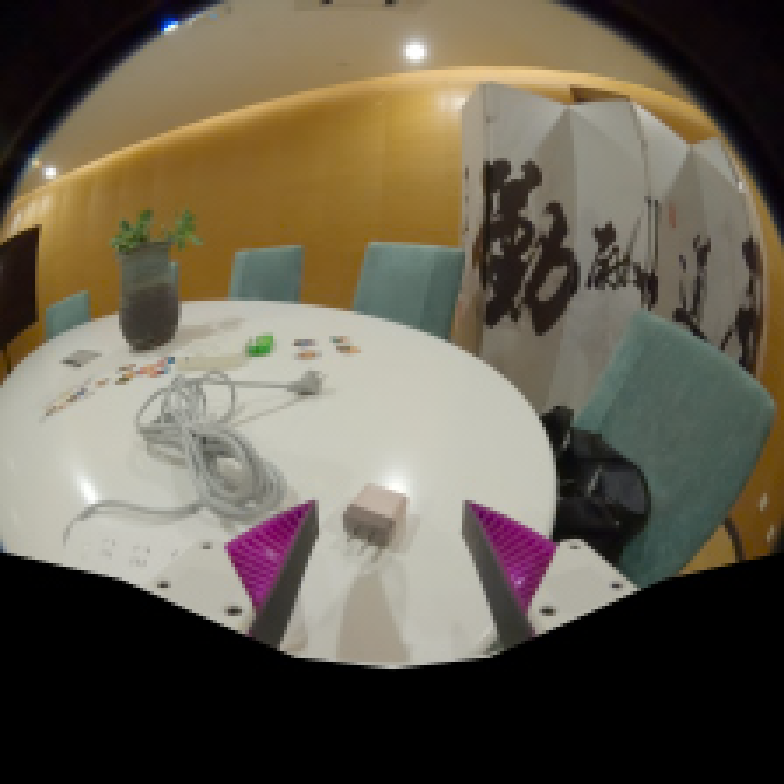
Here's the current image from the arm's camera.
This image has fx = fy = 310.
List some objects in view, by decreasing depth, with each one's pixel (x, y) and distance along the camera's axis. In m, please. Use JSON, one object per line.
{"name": "teal chair", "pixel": [267, 274], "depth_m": 1.485}
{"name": "teal chair", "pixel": [414, 285], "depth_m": 1.141}
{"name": "green plastic object", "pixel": [257, 348], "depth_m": 0.578}
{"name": "white power strip", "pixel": [197, 362], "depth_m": 0.511}
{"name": "black backpack", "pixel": [603, 502], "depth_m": 0.334}
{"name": "gray power cable", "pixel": [183, 425], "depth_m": 0.261}
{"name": "beige power adapter", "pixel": [376, 512], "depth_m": 0.223}

